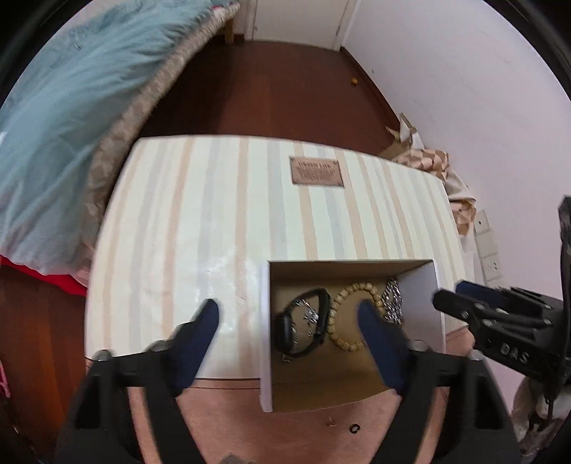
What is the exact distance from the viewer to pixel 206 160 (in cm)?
27.2

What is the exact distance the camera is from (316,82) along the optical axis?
1167 mm

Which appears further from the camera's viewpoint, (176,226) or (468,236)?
(468,236)

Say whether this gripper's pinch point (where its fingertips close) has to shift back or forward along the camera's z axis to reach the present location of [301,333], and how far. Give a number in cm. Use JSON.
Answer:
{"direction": "forward", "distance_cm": 8.4}

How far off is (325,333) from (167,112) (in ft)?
4.015

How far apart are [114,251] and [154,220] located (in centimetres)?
6.7

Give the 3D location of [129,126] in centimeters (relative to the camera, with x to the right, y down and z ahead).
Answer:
(-31.7, -23.3, 31.1)

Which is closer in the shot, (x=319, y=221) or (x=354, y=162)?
(x=319, y=221)

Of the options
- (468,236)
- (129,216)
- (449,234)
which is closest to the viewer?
(129,216)

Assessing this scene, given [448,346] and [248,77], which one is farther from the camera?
[248,77]

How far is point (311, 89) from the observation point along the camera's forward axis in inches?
44.13

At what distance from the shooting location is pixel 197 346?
0.274ft

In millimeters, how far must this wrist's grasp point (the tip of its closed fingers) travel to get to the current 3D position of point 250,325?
103

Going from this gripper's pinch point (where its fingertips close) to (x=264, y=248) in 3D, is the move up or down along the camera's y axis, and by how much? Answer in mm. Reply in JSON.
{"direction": "up", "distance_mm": 28}

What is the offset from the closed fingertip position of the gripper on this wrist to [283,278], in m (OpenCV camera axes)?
(-0.004, 0.001, 0.086)

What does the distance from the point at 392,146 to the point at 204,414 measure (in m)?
0.970

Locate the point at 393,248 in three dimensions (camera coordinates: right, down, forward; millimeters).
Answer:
(144, 9, 272)

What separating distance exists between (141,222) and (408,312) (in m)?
0.343

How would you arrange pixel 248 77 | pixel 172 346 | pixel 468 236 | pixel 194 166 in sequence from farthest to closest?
pixel 248 77 → pixel 468 236 → pixel 194 166 → pixel 172 346

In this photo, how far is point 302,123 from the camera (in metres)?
0.974

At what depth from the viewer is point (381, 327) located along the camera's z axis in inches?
3.39

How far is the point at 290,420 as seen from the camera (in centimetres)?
17.8

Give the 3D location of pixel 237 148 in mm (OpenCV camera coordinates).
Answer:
(-70, -134, 287)

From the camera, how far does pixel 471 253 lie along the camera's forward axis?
2.045ft

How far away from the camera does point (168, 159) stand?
0.263 meters

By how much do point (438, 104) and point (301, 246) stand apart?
41.67 inches

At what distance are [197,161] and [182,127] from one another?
816 mm
